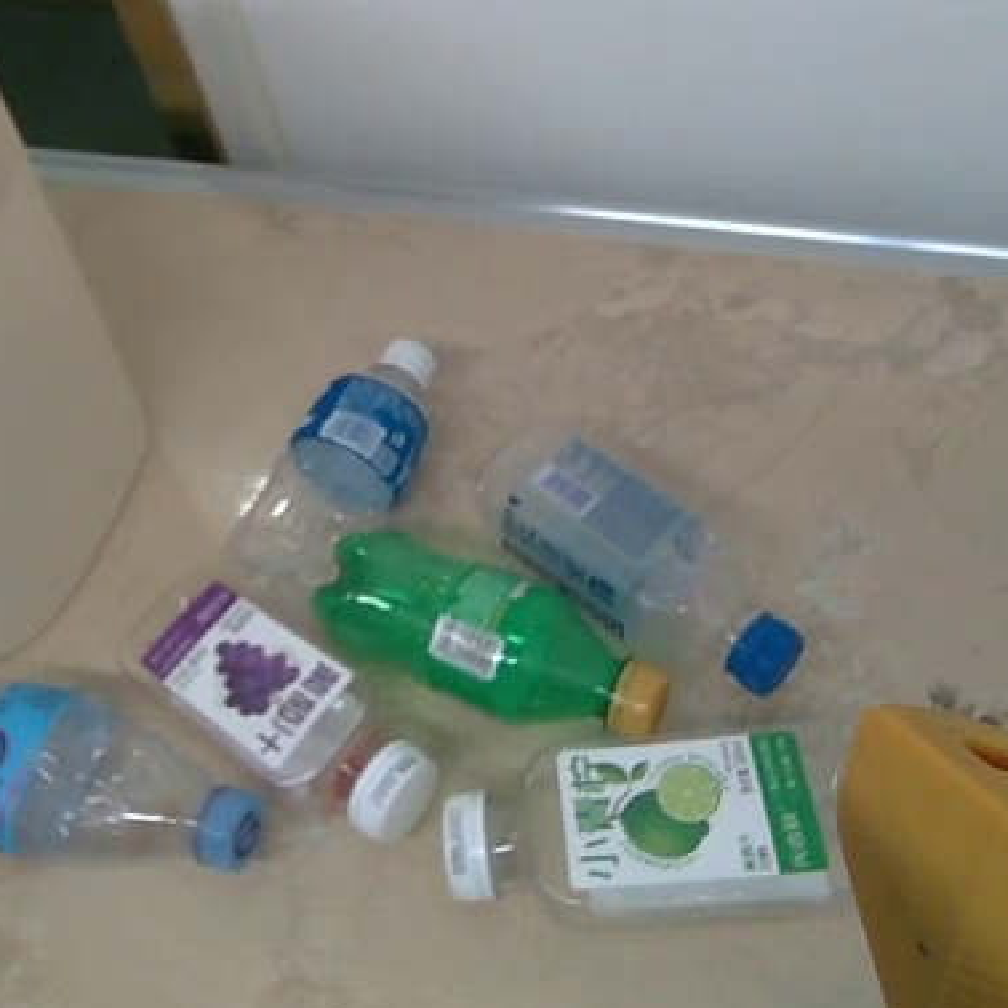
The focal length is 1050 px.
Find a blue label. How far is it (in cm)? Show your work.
Position in the image: (361, 417)
Opposite edges: (320, 401), (418, 460)
Size in the image = √((418 - 320)² + (460 - 401)²) = 114 px
Real size ≈ 5.9 cm
Depth = focal length × real size / size in the image = 1050 × 5.9 / 114 = 54.3 cm
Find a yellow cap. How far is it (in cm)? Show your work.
Position in the image: (644, 689)
Opposite edges: (623, 735), (653, 667)
Size in the image = √((653 - 623)² + (735 - 667)²) = 74 px
Real size ≈ 3.0 cm
Depth = focal length × real size / size in the image = 1050 × 3.0 / 74 = 42.6 cm
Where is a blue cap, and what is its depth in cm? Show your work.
Position in the image: (769, 649)
Opposite edges: (744, 684), (786, 621)
Size in the image = √((786 - 744)² + (684 - 621)²) = 76 px
Real size ≈ 3.1 cm
Depth = focal length × real size / size in the image = 1050 × 3.1 / 76 = 42.8 cm
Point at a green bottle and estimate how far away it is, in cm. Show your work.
Position in the image: (497, 638)
Opposite edges: (340, 576), (663, 709)
Size in the image = √((663 - 340)² + (709 - 576)²) = 349 px
Real size ≈ 15.2 cm
Depth = focal length × real size / size in the image = 1050 × 15.2 / 349 = 45.7 cm
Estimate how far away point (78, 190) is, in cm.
85.6
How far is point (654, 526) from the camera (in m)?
0.47
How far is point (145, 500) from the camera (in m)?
0.61
